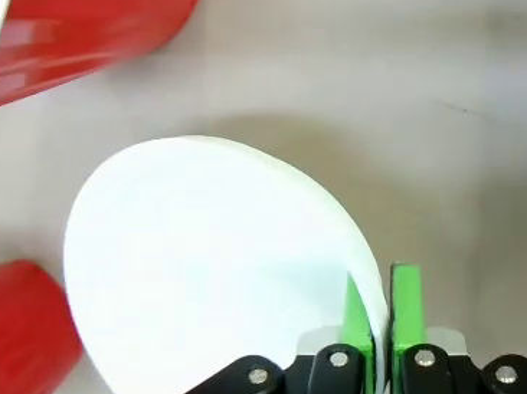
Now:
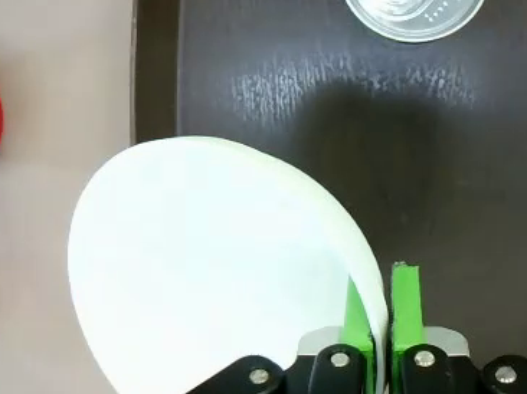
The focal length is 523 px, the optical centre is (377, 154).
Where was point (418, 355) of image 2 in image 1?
on the gripper
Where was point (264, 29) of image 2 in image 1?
out of view
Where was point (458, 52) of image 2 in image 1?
out of view
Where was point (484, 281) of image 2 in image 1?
out of view
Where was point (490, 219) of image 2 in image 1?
out of view
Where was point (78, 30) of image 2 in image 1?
out of view
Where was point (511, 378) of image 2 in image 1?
on the gripper
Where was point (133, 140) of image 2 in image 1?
out of view
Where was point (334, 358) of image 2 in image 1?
on the gripper
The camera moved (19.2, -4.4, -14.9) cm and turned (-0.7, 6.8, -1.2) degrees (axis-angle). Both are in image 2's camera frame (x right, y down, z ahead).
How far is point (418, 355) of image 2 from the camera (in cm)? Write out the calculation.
In image 1: it moves with the camera, so can't triangulate
Depth by eye ≈ 10.4 cm
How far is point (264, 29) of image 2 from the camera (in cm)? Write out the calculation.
In image 1: out of view, so can't triangulate
Depth by eye ≈ 29.1 cm
